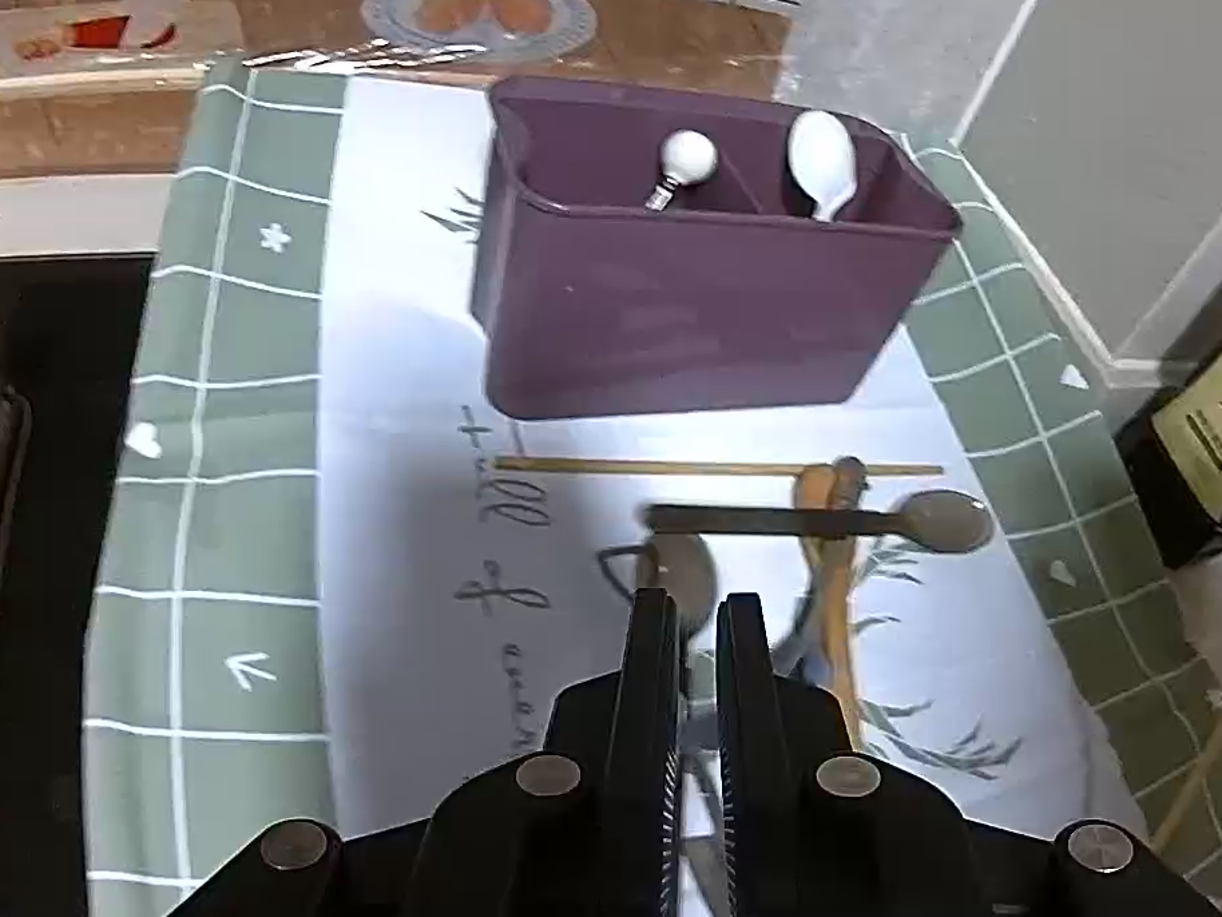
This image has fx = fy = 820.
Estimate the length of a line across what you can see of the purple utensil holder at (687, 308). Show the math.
Physical span ≈ 13.6 cm
Opposite edges: (702, 411), (730, 97)
Apparent span = √((730 − 702)² + (411 − 97)²) = 315 px
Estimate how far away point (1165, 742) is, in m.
0.30
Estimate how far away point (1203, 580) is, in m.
0.39
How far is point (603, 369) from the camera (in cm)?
31.9
